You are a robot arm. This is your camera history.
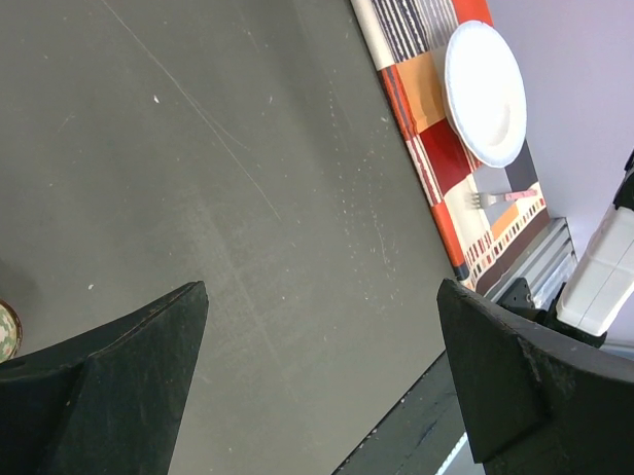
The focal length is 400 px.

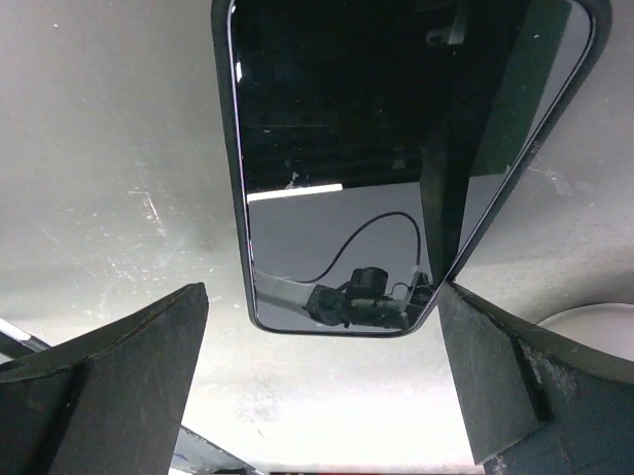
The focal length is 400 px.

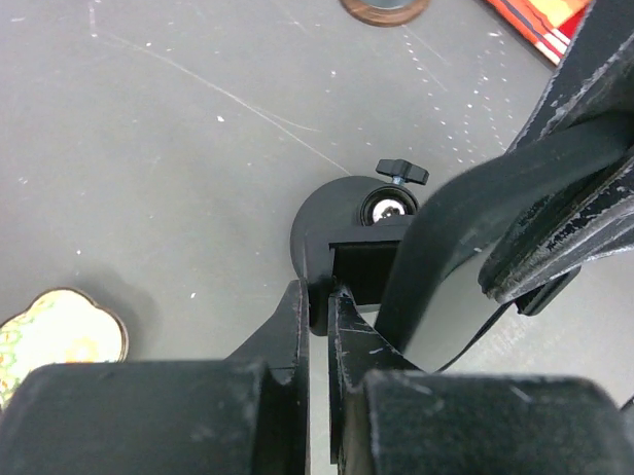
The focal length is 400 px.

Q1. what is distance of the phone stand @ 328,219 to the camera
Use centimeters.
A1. 33.4 cm.

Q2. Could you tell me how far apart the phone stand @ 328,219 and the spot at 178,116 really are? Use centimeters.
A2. 17.0 cm.

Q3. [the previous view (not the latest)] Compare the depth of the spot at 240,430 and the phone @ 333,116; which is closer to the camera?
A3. The phone @ 333,116.

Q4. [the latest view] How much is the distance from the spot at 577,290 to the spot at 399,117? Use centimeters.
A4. 21.3 cm.

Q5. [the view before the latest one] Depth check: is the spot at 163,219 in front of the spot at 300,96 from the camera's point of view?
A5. Nope.

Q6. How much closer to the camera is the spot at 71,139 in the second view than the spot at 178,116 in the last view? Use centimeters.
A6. 25.5 cm.

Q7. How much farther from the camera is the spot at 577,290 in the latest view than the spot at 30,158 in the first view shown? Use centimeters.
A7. 5.5 cm.

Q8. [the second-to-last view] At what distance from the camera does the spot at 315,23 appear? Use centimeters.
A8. 8.1 cm.

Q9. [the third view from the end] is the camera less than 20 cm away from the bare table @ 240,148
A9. Nope.

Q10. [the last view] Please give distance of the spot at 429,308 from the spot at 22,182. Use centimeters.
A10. 39.3 cm.

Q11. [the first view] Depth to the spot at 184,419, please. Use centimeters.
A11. 33.0 cm.

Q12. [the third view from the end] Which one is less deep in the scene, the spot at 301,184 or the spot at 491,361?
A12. The spot at 491,361.

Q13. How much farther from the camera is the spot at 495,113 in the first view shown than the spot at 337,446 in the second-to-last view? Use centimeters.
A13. 12.1 cm.

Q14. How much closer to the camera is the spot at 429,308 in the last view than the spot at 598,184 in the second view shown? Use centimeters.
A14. 2.5 cm.

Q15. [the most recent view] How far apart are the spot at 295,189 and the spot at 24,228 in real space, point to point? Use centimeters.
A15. 23.8 cm.

